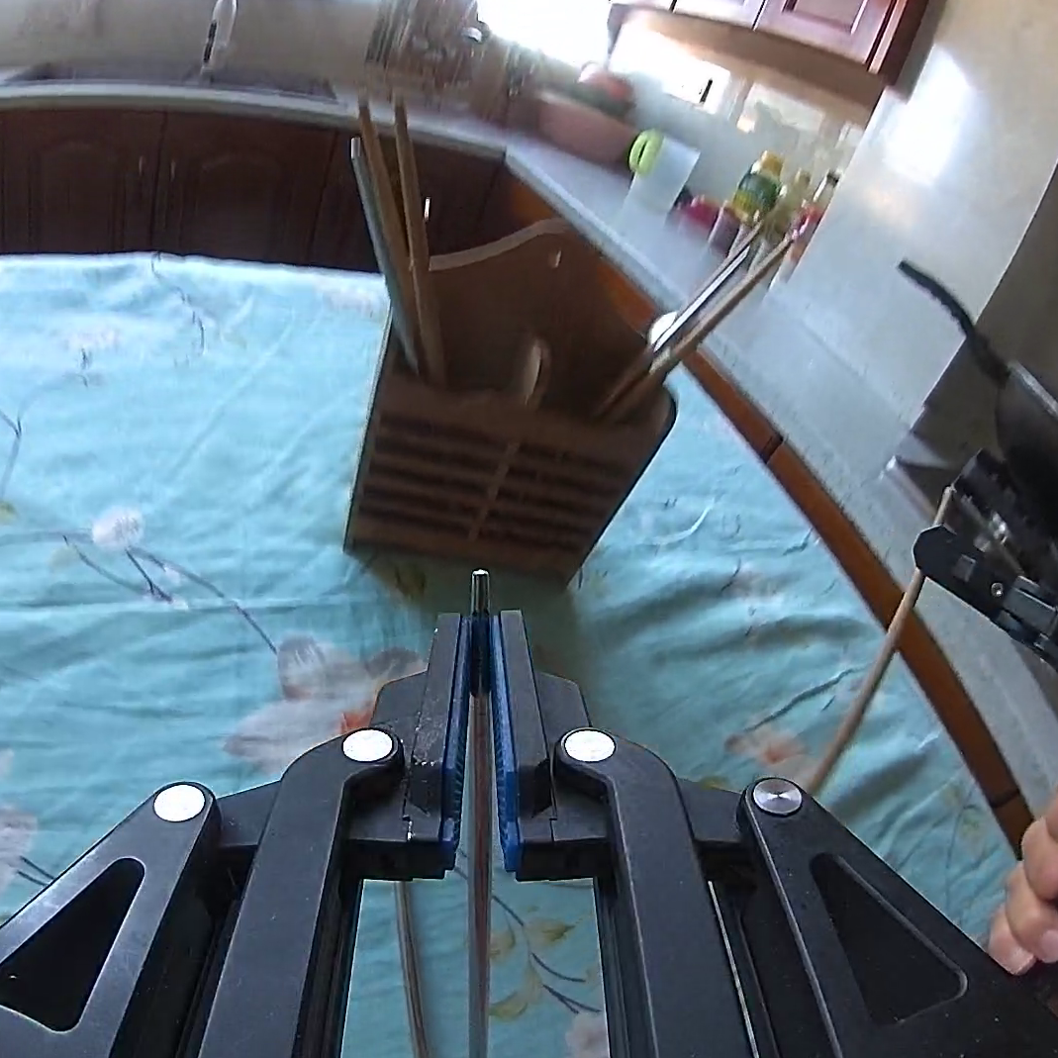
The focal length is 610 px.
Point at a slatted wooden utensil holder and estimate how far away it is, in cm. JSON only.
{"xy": [465, 473], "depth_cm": 30.5}
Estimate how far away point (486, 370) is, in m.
0.316
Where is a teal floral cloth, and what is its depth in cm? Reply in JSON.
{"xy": [75, 581], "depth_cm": 25.5}
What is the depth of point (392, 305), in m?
0.245
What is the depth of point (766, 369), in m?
0.639
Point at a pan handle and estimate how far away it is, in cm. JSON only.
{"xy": [933, 286], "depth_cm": 56.0}
